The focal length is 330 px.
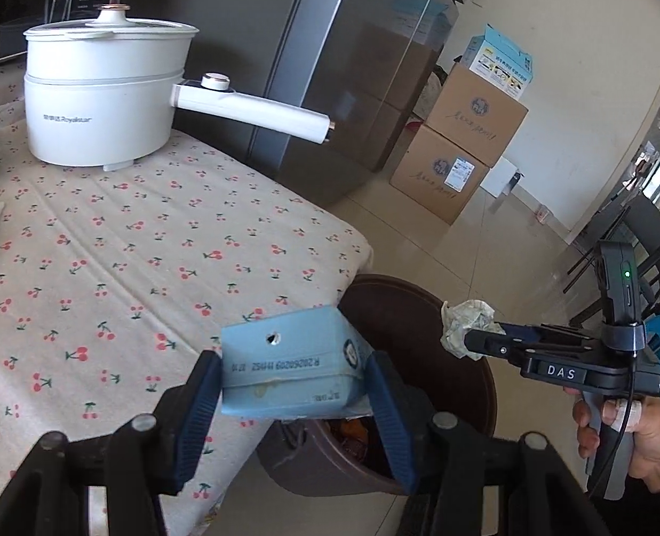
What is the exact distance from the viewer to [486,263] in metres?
1.24

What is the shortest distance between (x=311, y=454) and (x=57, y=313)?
0.810 ft

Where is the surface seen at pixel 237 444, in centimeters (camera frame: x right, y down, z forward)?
(-5.5, 11.0, 17.7)

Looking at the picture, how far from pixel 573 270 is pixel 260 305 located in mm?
2221

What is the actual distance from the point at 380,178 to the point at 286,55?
3.133ft

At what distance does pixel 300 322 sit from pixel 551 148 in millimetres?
2724

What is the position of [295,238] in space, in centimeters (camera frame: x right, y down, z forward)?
(-3.6, -3.2, 35.1)

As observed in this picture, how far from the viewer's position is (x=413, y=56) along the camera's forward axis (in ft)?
2.56

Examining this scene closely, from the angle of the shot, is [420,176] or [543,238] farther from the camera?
[543,238]

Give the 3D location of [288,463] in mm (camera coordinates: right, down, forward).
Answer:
(-43, 229, 334)

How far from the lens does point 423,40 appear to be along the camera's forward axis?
2.480ft

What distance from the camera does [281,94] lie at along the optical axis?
0.47 metres

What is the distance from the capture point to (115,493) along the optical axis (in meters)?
0.04

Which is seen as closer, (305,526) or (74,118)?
(74,118)

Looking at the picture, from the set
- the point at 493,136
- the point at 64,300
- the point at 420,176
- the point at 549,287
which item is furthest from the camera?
the point at 549,287

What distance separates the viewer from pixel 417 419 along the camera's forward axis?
79 millimetres

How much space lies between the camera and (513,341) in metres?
0.22

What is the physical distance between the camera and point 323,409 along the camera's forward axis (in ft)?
0.31

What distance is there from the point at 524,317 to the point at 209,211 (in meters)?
1.19

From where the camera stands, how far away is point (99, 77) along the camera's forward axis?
0.759 feet

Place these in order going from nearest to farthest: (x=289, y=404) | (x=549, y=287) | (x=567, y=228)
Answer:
(x=289, y=404) < (x=549, y=287) < (x=567, y=228)

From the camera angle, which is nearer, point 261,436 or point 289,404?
point 289,404

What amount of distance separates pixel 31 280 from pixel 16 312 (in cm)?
3.5
